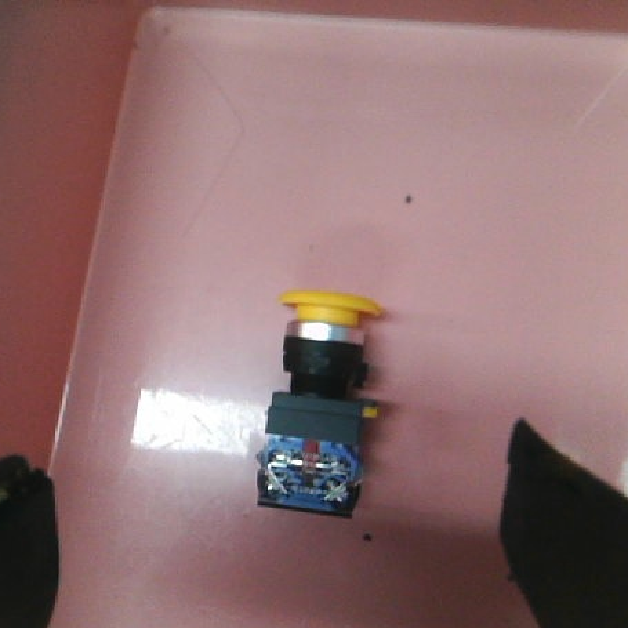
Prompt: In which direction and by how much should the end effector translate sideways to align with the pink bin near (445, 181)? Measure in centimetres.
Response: Right: 6.9 cm

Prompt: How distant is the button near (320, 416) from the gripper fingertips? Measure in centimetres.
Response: 11.4 cm

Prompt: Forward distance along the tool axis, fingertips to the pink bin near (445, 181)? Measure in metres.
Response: 0.174 m

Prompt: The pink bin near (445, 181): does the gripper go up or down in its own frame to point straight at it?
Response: Up

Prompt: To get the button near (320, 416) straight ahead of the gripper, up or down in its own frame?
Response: Down

